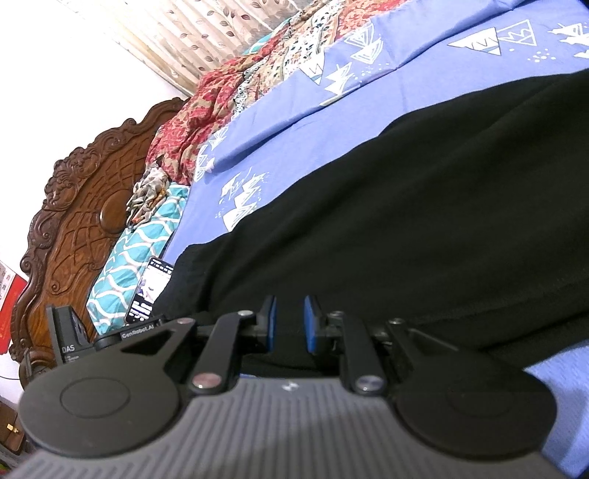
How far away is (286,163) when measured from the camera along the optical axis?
473 mm

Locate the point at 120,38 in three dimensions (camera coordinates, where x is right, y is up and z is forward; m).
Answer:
(-1.075, 1.253, 1.142)

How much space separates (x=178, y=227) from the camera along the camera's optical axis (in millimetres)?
805

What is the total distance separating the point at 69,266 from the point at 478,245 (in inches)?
51.14

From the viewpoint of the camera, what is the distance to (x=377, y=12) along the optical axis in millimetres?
413

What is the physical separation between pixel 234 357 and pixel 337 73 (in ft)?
1.904

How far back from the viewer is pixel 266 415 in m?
0.045

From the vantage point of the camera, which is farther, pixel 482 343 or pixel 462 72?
pixel 462 72

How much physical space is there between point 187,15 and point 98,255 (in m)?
1.336

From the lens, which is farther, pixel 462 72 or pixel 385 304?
pixel 462 72

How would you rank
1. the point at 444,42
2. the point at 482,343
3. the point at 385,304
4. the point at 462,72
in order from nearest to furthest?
1. the point at 482,343
2. the point at 385,304
3. the point at 462,72
4. the point at 444,42

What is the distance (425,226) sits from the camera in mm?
171

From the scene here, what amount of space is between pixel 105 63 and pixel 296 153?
5.256ft

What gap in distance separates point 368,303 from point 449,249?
6.6 centimetres

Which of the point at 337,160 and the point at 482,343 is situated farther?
the point at 337,160

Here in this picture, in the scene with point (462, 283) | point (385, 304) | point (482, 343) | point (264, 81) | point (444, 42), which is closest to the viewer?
point (482, 343)

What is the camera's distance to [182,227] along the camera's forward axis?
776 millimetres

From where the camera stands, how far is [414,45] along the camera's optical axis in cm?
35.0

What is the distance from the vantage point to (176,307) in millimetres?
365

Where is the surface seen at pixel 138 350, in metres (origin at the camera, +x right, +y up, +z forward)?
(-0.045, -0.034, 0.067)

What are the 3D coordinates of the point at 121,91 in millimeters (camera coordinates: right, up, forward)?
(-983, 844, 1216)

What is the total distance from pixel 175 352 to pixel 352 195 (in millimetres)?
209

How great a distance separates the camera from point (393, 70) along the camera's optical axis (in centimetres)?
38.4
